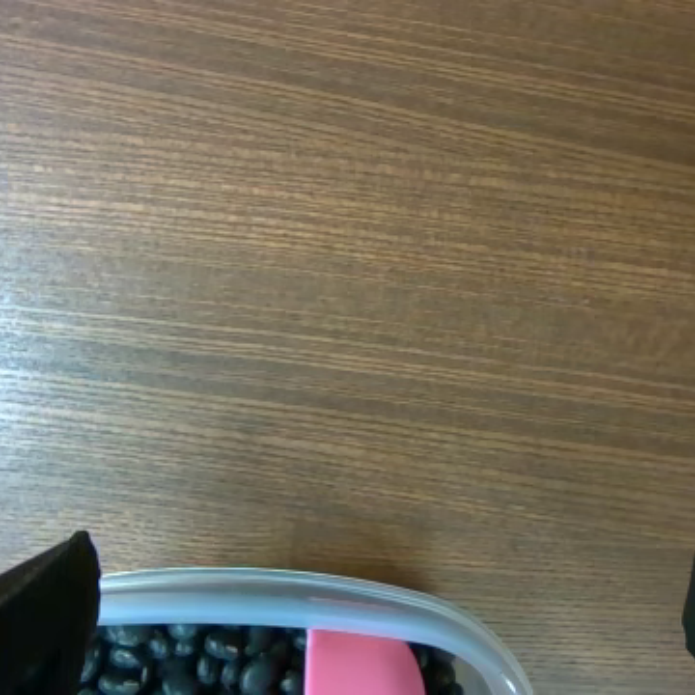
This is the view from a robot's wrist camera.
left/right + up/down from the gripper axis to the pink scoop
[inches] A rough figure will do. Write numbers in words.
Left zero inches / down three inches
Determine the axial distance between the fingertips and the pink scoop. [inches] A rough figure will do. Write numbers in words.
Two inches
